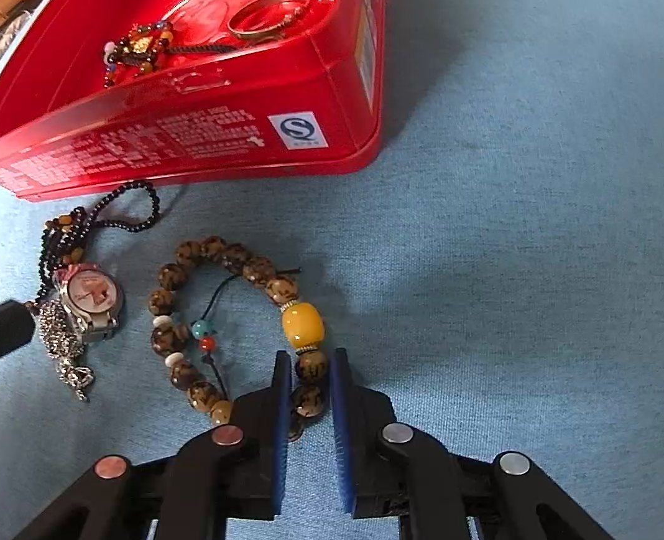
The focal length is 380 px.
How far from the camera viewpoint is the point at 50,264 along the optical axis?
16.1 centimetres

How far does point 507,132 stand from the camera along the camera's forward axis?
0.132 m

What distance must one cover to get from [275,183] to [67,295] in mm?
106

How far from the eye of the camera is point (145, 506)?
5.5 cm

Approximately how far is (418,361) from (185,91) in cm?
11.0

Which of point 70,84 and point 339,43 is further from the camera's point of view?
point 70,84

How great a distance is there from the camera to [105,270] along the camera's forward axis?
6.40 inches

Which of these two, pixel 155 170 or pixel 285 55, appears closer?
pixel 285 55

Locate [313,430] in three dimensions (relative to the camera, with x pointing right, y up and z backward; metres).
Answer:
(-0.006, -0.053, -0.120)

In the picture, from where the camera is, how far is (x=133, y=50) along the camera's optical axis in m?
0.199

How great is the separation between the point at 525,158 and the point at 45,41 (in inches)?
12.46

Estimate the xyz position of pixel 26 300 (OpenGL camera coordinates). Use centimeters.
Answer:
(-18.2, -2.0, -17.6)

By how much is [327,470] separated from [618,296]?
115mm

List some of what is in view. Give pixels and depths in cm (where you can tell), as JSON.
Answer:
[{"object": "beaded charm bracelet", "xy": [136, 47]}, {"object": "metal bangle", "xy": [269, 13]}, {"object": "red rectangular plastic box", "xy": [210, 131], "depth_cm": 12.0}, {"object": "blue cloth", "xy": [558, 212], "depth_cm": 11.9}, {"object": "yellow amber-like bead", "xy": [303, 325], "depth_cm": 12.0}]

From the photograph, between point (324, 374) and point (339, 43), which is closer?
point (339, 43)

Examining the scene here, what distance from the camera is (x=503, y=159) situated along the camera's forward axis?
130 mm

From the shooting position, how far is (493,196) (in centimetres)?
12.7

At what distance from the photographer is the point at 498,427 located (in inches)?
4.15
